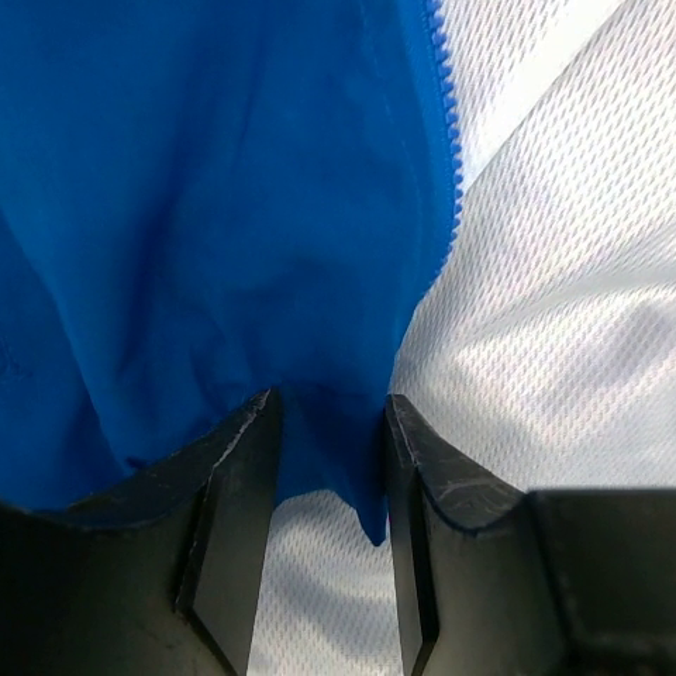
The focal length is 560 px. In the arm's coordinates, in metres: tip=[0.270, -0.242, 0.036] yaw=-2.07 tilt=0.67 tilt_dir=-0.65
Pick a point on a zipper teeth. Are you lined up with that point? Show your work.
Zipper teeth: at (452, 144)
Going straight down, the gripper lands at: (330, 405)
Gap right in the image ≈ 0.027 m
Gap up in the image ≈ 0.066 m
Image right, in the arm's axes = (cos(yaw), sin(yaw)) = (cos(-2.07), sin(-2.07)) = (-0.479, -0.878)
Image up, in the arm's axes = (-sin(yaw), cos(yaw)) = (0.878, -0.479)
Move = gap right × image right + gap up × image up = 0.027 × (-0.479, -0.878) + 0.066 × (0.878, -0.479) = (0.045, -0.055) m
Goal = tip + move = (0.270, -0.242) + (0.045, -0.055) = (0.315, -0.297) m
Distance to move = √(0.045² + (-0.055)²) = 0.071 m
Lined up (within 0.02 m)? 0.071 ≥ 0.02, so no
